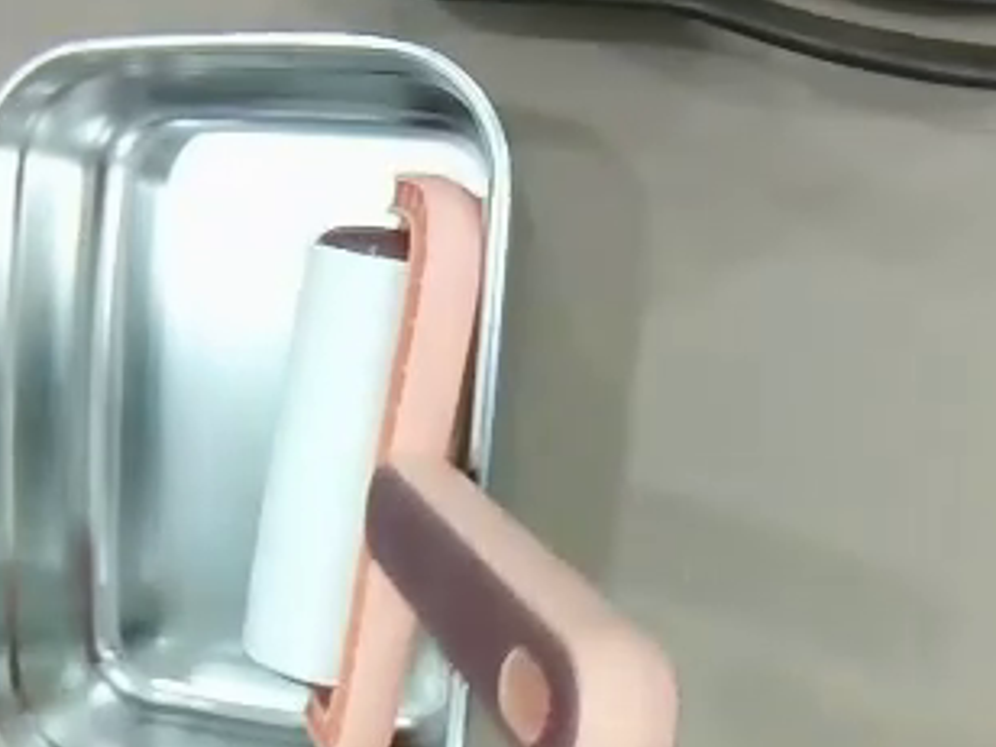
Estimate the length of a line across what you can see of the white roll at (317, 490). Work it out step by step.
Real span: about 10.3 cm
Endpoints: (285, 672), (363, 230)
Apparent span = sqrt((363 - 285)^2 + (672 - 230)^2) = 449 px
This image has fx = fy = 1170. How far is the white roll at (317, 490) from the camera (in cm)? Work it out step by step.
Distance from the camera = focal length * real span / apparent span = 1170 * 10.3 / 449 = 26.8 cm
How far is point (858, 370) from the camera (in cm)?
28.4
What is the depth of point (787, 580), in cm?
29.7
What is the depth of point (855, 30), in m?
0.237
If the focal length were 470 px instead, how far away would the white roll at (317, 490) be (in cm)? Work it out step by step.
Distance from the camera = focal length * real span / apparent span = 470 * 10.3 / 449 = 10.8 cm
